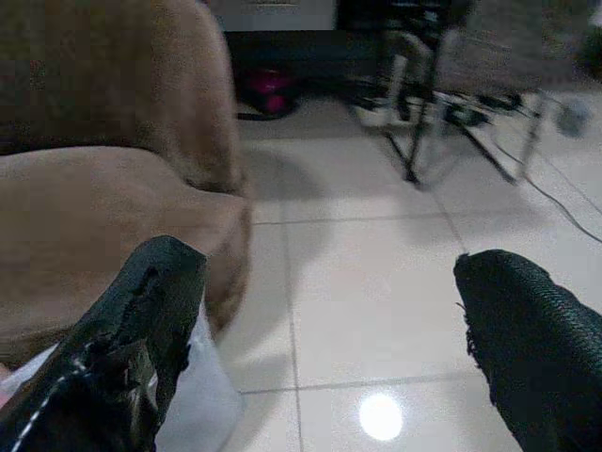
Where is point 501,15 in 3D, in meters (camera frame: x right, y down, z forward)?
(0.512, -0.529, 0.970)

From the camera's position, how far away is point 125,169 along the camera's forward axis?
32.17 inches

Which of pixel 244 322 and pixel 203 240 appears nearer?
pixel 203 240

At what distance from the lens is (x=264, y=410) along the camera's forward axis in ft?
2.697

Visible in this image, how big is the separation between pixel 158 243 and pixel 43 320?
0.601 m

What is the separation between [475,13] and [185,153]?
813 mm

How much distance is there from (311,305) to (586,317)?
97.0 cm

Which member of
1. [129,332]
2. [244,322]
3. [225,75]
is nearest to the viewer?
[129,332]

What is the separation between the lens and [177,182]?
0.796 metres

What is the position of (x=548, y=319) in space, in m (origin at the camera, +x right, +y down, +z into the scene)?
(0.044, 0.017, 0.068)

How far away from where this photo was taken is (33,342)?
1.837 ft

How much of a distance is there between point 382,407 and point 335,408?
0.337ft

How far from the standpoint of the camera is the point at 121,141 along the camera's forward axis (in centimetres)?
90.0

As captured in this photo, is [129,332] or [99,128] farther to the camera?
[99,128]

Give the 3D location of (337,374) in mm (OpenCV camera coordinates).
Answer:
(83, 348, 880)

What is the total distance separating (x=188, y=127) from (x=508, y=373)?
701 mm

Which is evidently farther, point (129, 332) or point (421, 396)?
point (421, 396)

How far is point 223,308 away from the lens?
84.9 centimetres

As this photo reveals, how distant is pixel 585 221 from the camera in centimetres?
125.0

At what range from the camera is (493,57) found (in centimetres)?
106.0

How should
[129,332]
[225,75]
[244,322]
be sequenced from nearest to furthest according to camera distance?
[129,332], [225,75], [244,322]

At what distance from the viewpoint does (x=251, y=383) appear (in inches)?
33.99

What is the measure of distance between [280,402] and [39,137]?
81.6cm
